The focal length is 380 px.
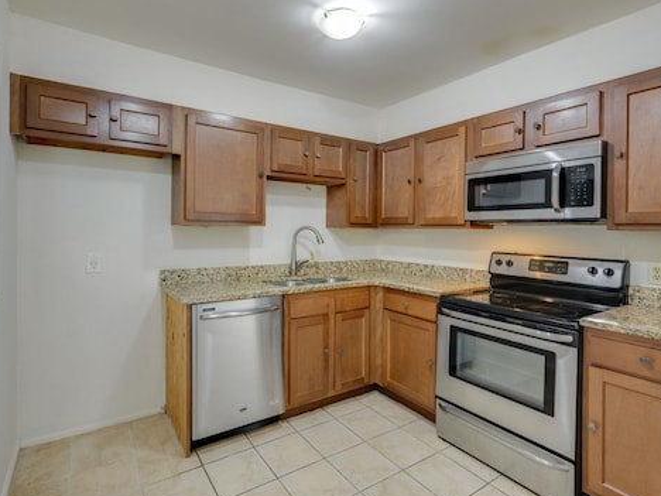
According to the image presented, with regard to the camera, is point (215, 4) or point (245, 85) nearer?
point (215, 4)

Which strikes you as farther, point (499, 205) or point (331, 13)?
point (499, 205)

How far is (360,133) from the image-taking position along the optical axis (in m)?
3.52

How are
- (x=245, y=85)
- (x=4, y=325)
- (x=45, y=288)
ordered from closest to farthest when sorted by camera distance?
(x=4, y=325)
(x=45, y=288)
(x=245, y=85)

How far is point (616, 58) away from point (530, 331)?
158 centimetres

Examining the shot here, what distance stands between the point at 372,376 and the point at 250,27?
255 cm

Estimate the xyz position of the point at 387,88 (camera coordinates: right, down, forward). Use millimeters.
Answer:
(462, -1325, 3091)

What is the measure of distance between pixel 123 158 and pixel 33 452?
1.80m

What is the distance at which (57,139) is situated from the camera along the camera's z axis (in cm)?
197

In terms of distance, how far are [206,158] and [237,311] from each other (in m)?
1.01

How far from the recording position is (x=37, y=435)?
2199 millimetres

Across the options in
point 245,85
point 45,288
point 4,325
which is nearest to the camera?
point 4,325

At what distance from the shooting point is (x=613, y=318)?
1.81 meters

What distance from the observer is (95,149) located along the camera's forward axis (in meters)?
2.22

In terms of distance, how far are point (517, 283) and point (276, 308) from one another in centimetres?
158

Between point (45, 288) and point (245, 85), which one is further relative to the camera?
point (245, 85)

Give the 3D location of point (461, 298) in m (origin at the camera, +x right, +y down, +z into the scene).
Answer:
(0.78, 0.30, 2.36)

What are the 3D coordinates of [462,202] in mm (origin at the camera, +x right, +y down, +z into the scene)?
(890, -315, 2623)

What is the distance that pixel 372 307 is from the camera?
9.65ft

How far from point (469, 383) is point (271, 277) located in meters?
1.58

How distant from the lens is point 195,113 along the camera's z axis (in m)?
2.36

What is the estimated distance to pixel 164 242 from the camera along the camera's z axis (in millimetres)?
2548

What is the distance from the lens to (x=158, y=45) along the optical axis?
7.64 ft
